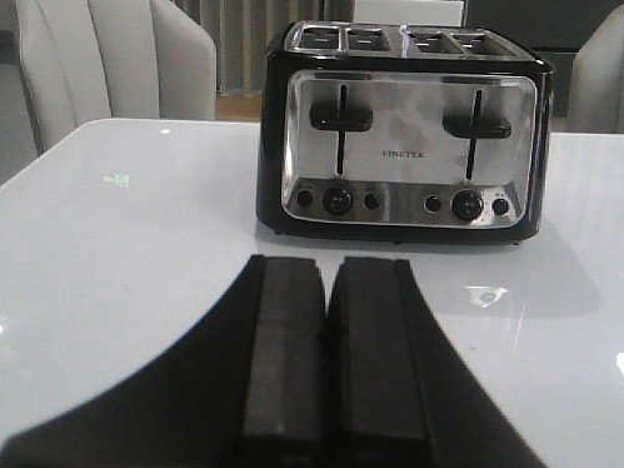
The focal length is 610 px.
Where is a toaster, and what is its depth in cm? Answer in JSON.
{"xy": [404, 147], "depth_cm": 53.8}
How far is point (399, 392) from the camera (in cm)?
7.9
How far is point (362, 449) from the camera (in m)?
0.071
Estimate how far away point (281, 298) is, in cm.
10.1
